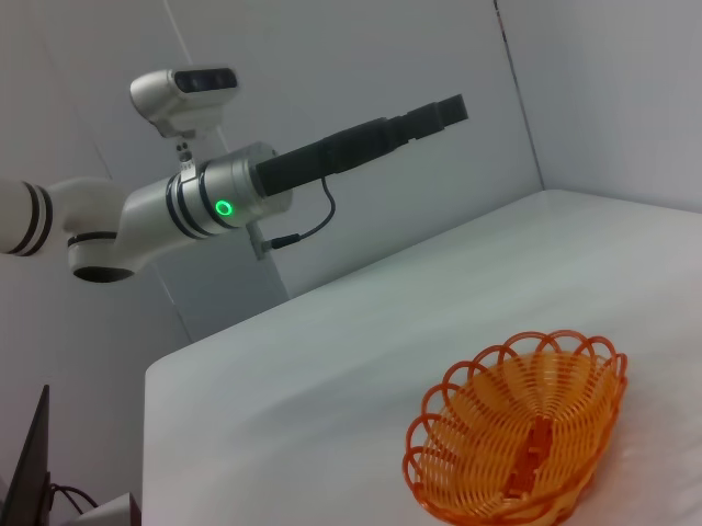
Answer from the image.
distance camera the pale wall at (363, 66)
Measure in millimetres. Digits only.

863

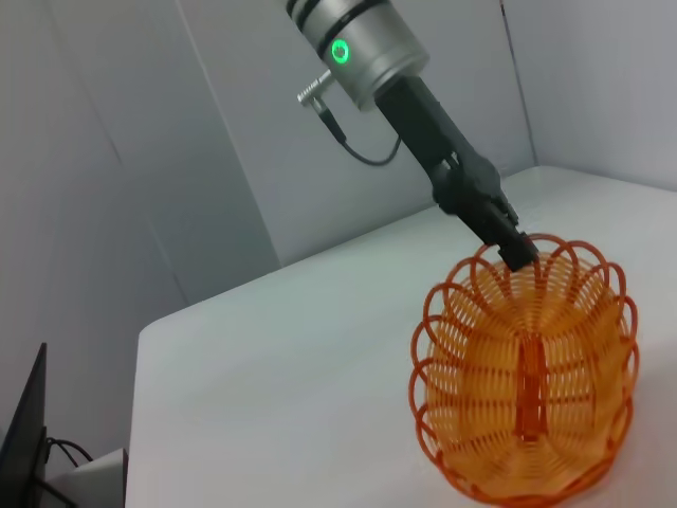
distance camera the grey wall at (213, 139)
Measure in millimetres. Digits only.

1155

